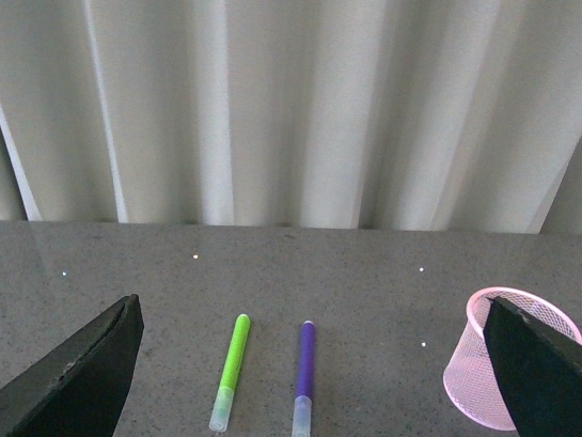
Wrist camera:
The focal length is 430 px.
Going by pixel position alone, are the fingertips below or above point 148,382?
above

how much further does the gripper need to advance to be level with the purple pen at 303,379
~19.9 centimetres

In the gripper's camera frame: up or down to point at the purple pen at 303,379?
down

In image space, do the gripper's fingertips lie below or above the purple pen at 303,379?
above

